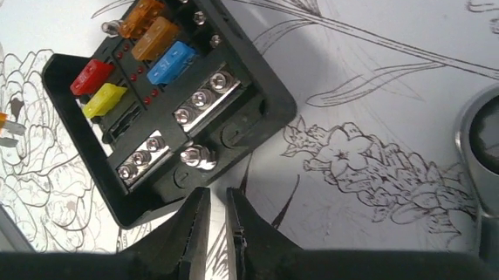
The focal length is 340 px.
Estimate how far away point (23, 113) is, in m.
0.226
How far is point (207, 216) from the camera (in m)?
0.139
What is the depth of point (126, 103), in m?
0.148
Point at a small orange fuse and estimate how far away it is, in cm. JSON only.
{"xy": [143, 15], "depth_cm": 13.2}
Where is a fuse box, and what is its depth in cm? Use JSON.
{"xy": [181, 96], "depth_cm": 13.1}
